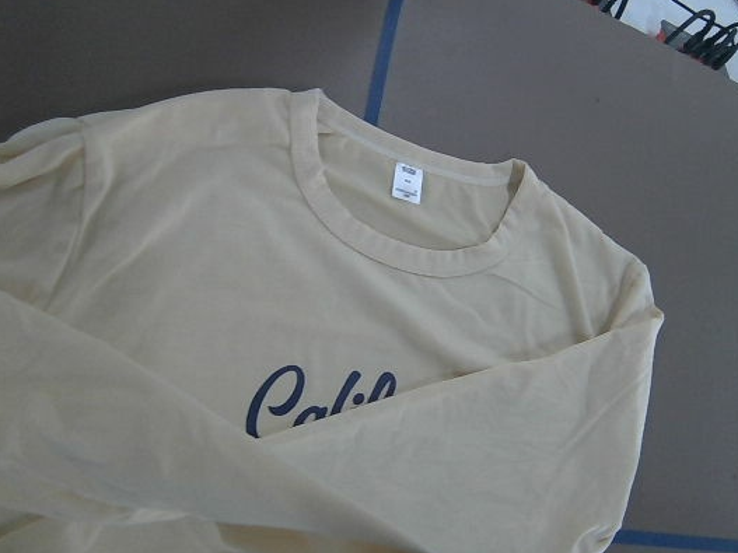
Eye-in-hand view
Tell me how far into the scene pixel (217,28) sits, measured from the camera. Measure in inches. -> Somewhere near 15.2 inches.
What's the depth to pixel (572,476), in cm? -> 43.3 centimeters from the camera.
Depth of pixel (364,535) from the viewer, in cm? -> 22.9 centimeters, roughly.
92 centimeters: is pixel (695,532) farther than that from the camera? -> no
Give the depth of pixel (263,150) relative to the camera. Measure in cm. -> About 38.6 centimeters.
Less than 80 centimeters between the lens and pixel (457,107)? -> yes
